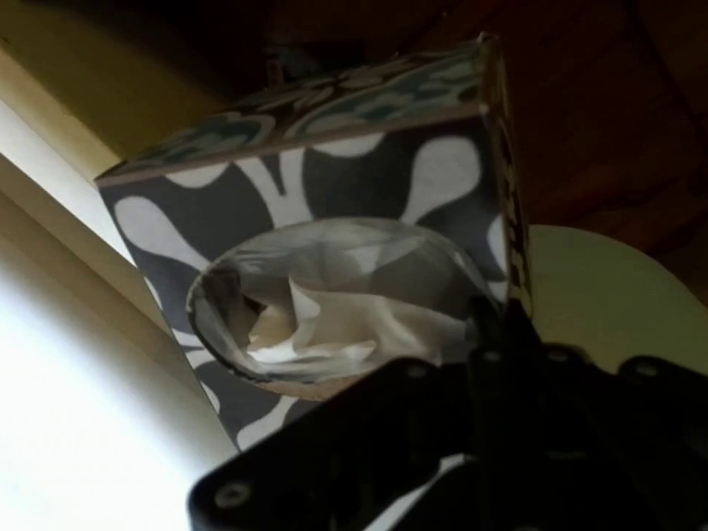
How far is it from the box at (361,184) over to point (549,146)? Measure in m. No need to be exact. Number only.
0.52

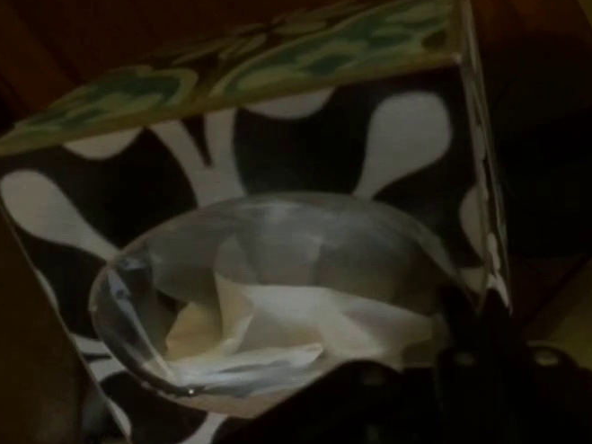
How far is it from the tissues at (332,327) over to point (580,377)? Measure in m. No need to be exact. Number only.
0.06

